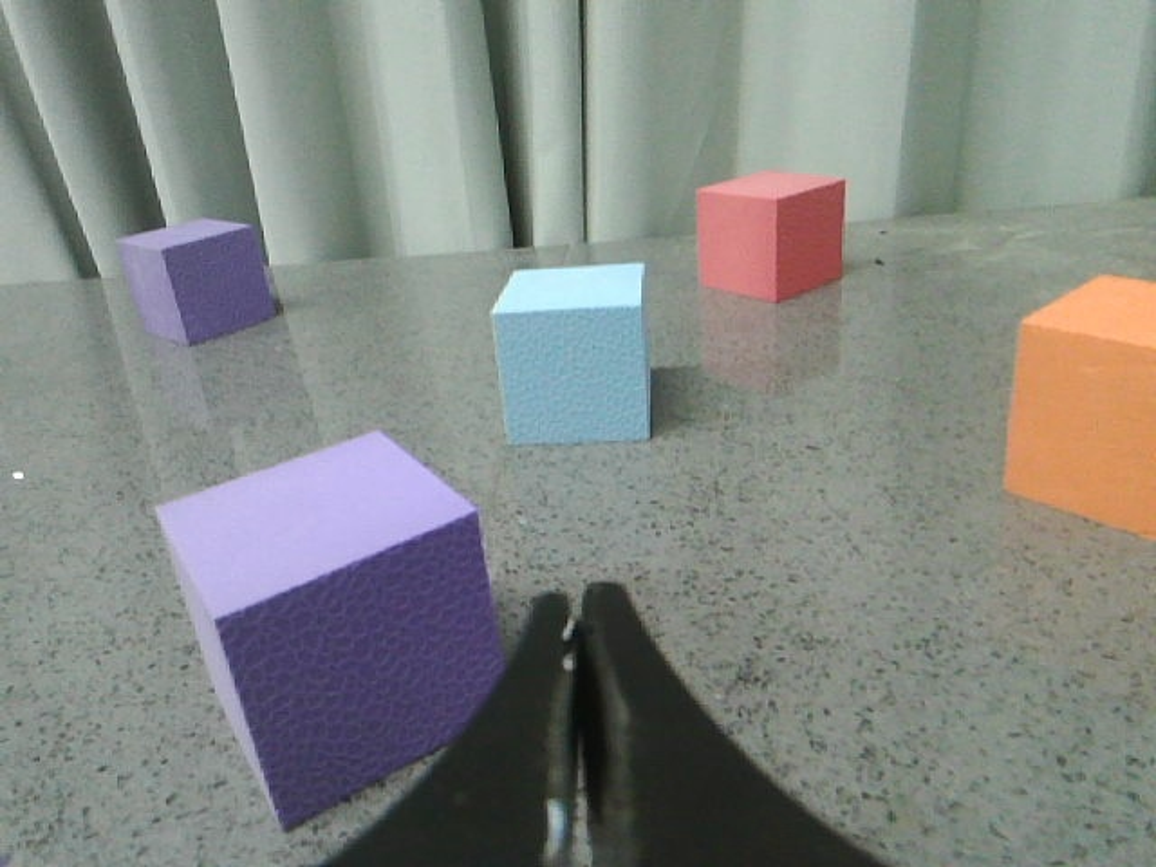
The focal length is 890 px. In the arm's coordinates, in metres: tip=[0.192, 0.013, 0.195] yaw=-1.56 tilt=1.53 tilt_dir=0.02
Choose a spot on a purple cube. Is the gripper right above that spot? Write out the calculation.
Purple cube: pixel (331, 568)
Going straight down, the gripper lands: below the image
Offset right in the image ~ -0.059 m
Offset up in the image ~ 0.068 m
Image right, in the arm's axes = (cos(yaw), sin(yaw)) = (cos(-1.56), sin(-1.56)) = (0.011, -1.000)
Image up, in the arm's axes = (-sin(yaw), cos(yaw)) = (1.000, 0.011)
Move = offset right * image right + offset up * image up = -0.059 * (0.011, -1.000) + 0.068 * (1.000, 0.011) = (0.067, 0.060) m
Target = tip + move = (0.192, 0.013) + (0.067, 0.060) = (0.259, 0.073) m
Distance to move = sqrt(0.067**2 + 0.060**2) = 0.090 m
Lined up (within 0.02 m)? 0.090 >= 0.02, so no
